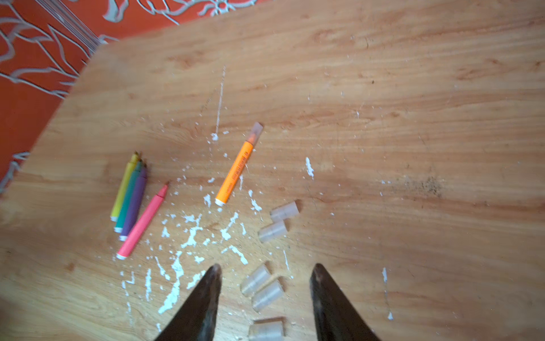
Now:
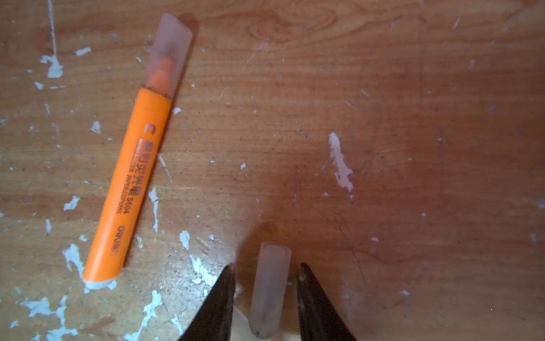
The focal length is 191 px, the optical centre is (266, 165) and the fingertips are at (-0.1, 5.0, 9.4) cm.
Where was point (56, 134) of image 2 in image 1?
[211, 157]
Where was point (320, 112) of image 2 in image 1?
[303, 151]
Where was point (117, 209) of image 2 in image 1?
[231, 177]
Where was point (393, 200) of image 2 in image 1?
[328, 180]
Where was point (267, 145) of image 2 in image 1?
[283, 161]
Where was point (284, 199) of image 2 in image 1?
[288, 179]
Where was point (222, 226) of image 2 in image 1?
[265, 188]
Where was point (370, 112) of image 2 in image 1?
[320, 151]
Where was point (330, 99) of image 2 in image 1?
[306, 147]
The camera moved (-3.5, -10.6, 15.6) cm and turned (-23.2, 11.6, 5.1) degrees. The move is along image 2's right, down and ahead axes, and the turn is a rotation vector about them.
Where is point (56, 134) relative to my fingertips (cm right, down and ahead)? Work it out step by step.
In image 1: (211, 157)
Lens distortion: small
Corrected for the turn = (211, 157) rotated by (23.2, -11.6, -5.1) degrees = (152, 77)
Shift in x = 152 - 56 = 96 px
Pixels from centre = 152 - 266 = -114 px
Depth = (focal length · move right - pixels from centre · move ahead) / shift = (191 · (-3.5) - (-114) · 15.6) / 96 = (-668.5 - (-1778.4)) / 96 = 1109.9 / 96 = 11.6 cm
Right of the camera ≈ -12.7 cm
Down from the camera ≈ -1.7 cm
From the fingertips = (right, down, depth) - fingertips = (-12.7, -1.7, 11.6) - (-0.1, 5.0, 9.4) = (-12.6, -6.7, 2.2) cm
Would the fingertips close on that exact spot? no
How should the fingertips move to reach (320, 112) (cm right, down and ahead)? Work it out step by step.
In image 1: (303, 151)
Lens distortion: small
Corrected for the turn = (303, 151) rotated by (23.2, -11.6, -5.1) degrees = (260, 65)
Shift in x = 260 - 320 = -60 px
Pixels from centre = 260 - 266 = -6 px
Depth = (focal length · move right - pixels from centre · move ahead) / shift = (191 · (-3.5) - (-6) · 15.6) / (-60) = (-668.5 - (-93.6)) / (-60) = -574.9 / (-60) = 9.6 cm
Right of the camera ≈ 2.7 cm
Down from the camera ≈ -2.5 cm
From the fingertips = (right, down, depth) - fingertips = (2.7, -2.5, 9.6) - (-0.1, 5.0, 9.4) = (2.8, -7.5, 0.2) cm
Would the fingertips close on that exact spot? no
